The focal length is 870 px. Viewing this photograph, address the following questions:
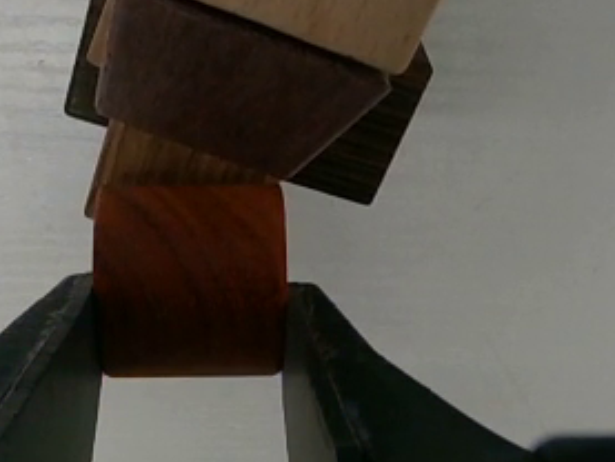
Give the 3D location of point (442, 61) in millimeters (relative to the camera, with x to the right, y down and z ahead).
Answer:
(28, -35, 181)

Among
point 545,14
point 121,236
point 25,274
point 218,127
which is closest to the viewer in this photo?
point 218,127

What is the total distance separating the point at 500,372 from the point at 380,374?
132 millimetres

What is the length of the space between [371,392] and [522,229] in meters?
0.117

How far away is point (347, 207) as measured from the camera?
0.199 m

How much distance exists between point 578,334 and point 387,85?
14.8 centimetres

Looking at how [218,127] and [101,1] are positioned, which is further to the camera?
[101,1]

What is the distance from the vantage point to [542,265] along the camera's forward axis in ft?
0.687

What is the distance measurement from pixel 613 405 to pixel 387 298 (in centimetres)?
6.9

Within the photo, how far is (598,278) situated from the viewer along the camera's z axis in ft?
0.695

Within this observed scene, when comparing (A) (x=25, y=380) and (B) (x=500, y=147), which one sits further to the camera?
(B) (x=500, y=147)

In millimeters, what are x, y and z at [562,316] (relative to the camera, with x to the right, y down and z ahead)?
(61, 21, 217)

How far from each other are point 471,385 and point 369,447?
15.6 cm

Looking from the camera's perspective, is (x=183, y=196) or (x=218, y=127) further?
(x=183, y=196)

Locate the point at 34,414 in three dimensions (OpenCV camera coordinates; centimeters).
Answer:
(-3.0, 2.0, 9.5)

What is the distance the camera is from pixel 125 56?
0.097 metres

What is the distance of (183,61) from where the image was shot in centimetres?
9.4

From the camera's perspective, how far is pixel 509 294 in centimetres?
21.4

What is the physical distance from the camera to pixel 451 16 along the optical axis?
0.176 m

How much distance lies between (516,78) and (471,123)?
1.3cm

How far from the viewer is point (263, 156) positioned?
11.7 cm

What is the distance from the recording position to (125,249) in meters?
0.138

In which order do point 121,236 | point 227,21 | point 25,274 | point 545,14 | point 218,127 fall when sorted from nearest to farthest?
point 227,21
point 218,127
point 121,236
point 545,14
point 25,274
